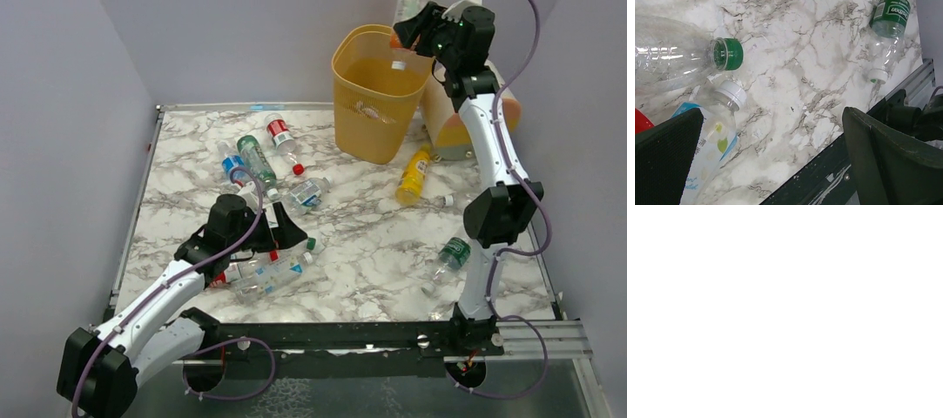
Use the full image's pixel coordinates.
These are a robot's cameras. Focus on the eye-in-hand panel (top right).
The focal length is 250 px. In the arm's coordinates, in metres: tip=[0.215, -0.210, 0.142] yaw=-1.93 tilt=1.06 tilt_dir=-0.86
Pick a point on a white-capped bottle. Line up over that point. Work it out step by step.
White-capped bottle: at (717, 119)
Where the gripper would land: (686, 99)
Offset right in the image ≈ 0.005 m
Offset up in the image ≈ -0.014 m
Image right, in the arm's axes = (cos(yaw), sin(yaw)) = (cos(-1.93), sin(-1.93)) = (-0.352, -0.936)
Image up, in the arm's axes = (-sin(yaw), cos(yaw)) = (0.936, -0.352)
Move = offset right × image right + offset up × image up = 0.005 × (-0.352, -0.936) + (-0.014) × (0.936, -0.352) = (-0.015, 0.000) m
Target = tip + move = (0.215, -0.210) + (-0.015, 0.000) = (0.200, -0.210) m
Distance to move = √((-0.015)² + 0.000²) = 0.015 m
Lined up before the move (within 0.02 m)? 0.015 < 0.02, so yes
